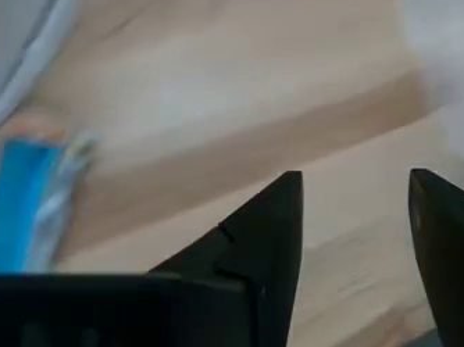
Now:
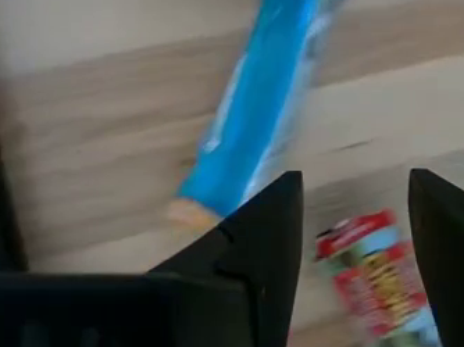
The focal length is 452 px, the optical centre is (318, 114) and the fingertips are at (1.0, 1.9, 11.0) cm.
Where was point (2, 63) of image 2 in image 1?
out of view
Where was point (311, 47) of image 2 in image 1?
[43, 228]
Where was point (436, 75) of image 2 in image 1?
[187, 225]
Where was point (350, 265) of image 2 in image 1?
out of view
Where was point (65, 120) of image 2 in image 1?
out of view
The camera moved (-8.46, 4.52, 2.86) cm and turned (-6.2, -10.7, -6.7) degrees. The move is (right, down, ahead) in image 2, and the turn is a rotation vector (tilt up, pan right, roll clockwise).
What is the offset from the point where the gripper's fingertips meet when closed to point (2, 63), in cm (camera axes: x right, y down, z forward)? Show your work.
Same point in image 1: out of view, so can't triangulate
Depth by eye ≈ 19.5 cm
Right of the camera ≈ -13.9 cm
Down from the camera ≈ -2.2 cm
From the fingertips = (right, down, depth) − fingertips = (-13.9, -2.2, 19.5) − (1.0, 1.9, 11.0) = (-14.9, -4.1, 8.5) cm
Between the fingers? no
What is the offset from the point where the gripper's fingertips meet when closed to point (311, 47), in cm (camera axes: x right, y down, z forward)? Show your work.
Same point in image 1: (43, 228)
Lens distortion: small
Corrected for the turn = (43, 228) rotated by (6.2, 10.7, 6.7) degrees = (144, 145)
Parallax in x = 144 − 311 = -167 px
Pixels from centre = 144 − 318 = -174 px
Depth = (focal length × move right − pixels from centre × move ahead) ÷ parallax = (452 × (-8.46) − (-174) × 2.86) ÷ (-167) = (-3823.92 − (-497.64)) ÷ (-167) = -3326.28 ÷ (-167) = 19.9 cm
Right of the camera = (x − centre x) × depth ÷ focal length = (311 − 318) × 19.9 ÷ 452 = -0.3 cm
Down from the camera = (y − centre y) × depth ÷ focal length = (47 − 114) × 19.9 ÷ 452 = -2.9 cm
From the fingertips = (right, down, depth) − fingertips = (-0.3, -2.9, 19.9) − (1.0, 1.9, 11.0) = (-1.3, -4.8, 8.9) cm
Between the fingers? no
